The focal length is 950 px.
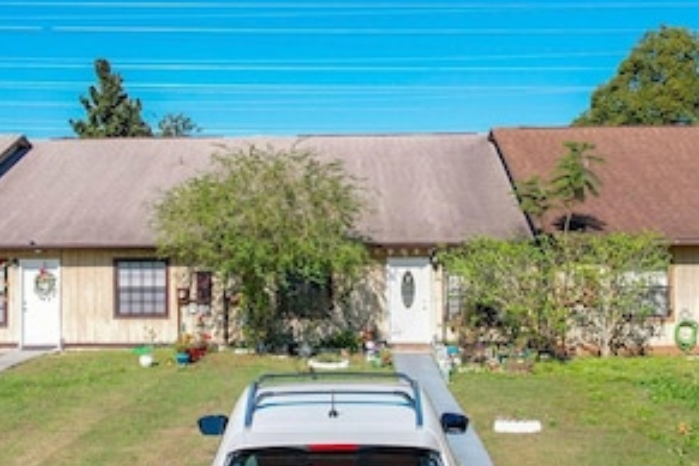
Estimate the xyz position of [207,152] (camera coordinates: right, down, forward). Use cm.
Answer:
(-393, -222, 2631)

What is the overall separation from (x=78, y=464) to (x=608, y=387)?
363 inches

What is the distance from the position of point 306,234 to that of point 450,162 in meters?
7.58

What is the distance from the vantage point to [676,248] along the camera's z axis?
20964mm

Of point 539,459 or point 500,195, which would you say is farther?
point 500,195

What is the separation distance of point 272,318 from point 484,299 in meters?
4.74

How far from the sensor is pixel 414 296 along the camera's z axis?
71.5 feet

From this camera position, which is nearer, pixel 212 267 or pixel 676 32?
pixel 212 267

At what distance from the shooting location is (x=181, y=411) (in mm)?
13815

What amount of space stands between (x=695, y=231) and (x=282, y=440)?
714 inches

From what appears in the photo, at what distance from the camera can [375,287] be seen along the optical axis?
21.8 meters

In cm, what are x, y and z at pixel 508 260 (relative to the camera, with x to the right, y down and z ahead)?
(320, 56, 1922)

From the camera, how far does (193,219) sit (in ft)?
64.5

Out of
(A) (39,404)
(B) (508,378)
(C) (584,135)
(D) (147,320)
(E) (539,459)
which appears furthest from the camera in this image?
(C) (584,135)

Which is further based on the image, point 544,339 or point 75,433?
point 544,339

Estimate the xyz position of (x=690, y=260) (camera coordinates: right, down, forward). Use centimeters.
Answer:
(755, 62, 2115)

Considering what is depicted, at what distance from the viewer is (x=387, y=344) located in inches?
846

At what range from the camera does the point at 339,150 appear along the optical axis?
26.7 metres

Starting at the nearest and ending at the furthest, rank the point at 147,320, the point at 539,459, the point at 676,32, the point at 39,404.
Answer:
the point at 539,459
the point at 39,404
the point at 147,320
the point at 676,32

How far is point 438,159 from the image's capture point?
26063 millimetres

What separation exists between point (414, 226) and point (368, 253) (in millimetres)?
1315

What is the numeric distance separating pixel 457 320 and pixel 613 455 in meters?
9.99

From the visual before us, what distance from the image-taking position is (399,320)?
21.8 meters
